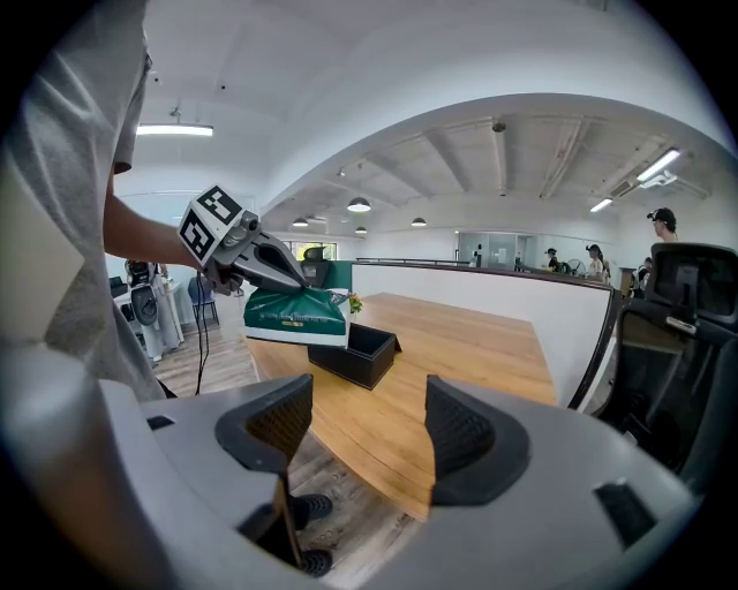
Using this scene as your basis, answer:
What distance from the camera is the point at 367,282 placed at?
150.3 centimetres

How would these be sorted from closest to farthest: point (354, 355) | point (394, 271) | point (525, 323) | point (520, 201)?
1. point (354, 355)
2. point (525, 323)
3. point (394, 271)
4. point (520, 201)

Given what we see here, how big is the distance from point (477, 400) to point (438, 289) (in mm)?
1108

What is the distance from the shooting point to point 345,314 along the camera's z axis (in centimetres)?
24.4

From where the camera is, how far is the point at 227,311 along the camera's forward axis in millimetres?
3076

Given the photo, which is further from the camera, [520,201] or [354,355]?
[520,201]

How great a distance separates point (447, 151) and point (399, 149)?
1213 millimetres

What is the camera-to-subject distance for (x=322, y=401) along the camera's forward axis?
12.80 inches

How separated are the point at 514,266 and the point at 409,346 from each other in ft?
21.43

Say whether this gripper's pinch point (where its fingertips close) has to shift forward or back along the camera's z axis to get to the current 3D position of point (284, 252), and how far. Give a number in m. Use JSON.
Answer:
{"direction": "forward", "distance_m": 0.157}

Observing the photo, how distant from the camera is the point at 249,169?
282.7cm

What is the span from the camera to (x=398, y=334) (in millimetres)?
658

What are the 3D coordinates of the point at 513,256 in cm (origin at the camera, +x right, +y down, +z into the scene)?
(485.8, -118.7, 485.7)

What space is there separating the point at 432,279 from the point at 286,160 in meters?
3.08

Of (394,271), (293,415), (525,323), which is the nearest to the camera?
(293,415)

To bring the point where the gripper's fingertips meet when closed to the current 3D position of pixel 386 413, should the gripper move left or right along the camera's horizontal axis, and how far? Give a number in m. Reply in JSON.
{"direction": "right", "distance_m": 0.040}

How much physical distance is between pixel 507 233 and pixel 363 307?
6260 mm

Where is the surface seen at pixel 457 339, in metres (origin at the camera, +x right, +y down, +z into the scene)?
(0.331, 0.182, 0.608)

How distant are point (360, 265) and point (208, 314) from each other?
3530 millimetres

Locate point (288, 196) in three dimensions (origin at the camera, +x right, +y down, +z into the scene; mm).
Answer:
(-1471, -1729, 2777)

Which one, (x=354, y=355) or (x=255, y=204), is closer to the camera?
(x=354, y=355)

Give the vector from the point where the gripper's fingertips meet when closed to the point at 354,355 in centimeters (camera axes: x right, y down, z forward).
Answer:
(-2.6, 8.6, 25.8)

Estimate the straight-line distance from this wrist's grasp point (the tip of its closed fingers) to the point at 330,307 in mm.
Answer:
149

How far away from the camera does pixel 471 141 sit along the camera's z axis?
2.81m

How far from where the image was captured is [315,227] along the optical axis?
20.289 ft

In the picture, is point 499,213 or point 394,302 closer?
point 394,302

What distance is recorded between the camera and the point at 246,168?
2.77 metres
